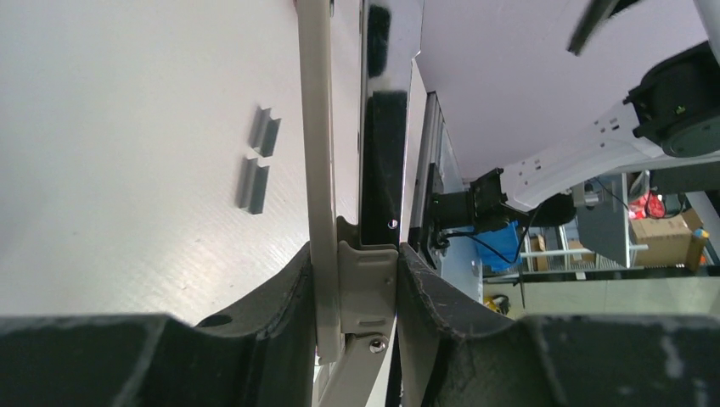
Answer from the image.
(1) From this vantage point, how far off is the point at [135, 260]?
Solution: 0.168 m
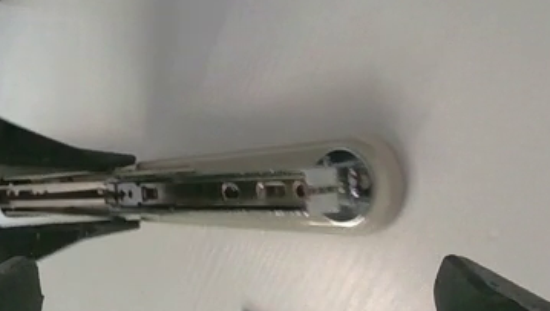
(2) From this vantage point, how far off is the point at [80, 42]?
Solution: 0.377 m
